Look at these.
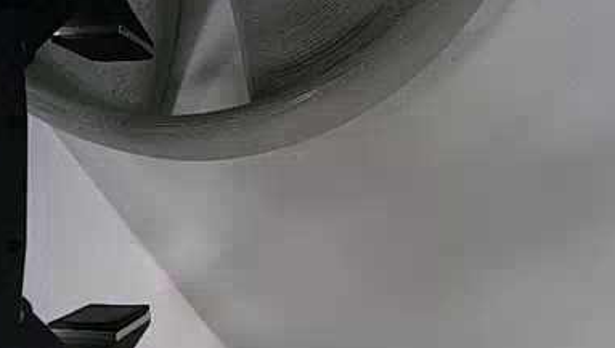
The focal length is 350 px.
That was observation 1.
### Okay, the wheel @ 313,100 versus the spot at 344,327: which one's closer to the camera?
the wheel @ 313,100

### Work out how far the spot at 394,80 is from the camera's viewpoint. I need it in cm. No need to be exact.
roughly 14 cm

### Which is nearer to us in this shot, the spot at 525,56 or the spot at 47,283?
the spot at 525,56

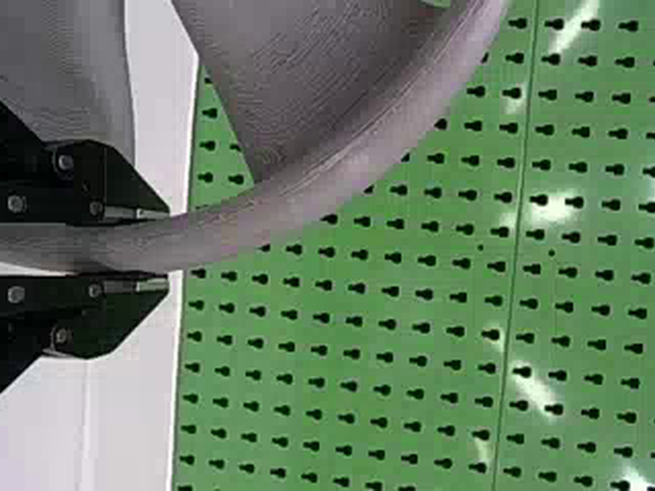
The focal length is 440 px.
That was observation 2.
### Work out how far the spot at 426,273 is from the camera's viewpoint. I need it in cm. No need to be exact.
roughly 65 cm

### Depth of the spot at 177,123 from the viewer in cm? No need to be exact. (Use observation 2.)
roughly 67 cm

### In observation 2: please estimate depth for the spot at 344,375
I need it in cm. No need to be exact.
roughly 67 cm

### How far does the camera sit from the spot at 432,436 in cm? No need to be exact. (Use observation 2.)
roughly 65 cm

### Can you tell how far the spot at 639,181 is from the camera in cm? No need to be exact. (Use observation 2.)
roughly 60 cm

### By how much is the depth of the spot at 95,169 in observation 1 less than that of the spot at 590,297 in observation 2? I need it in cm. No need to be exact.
42 cm

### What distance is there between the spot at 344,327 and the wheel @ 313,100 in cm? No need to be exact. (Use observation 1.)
roughly 10 cm

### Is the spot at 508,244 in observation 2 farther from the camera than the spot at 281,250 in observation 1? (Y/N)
Y

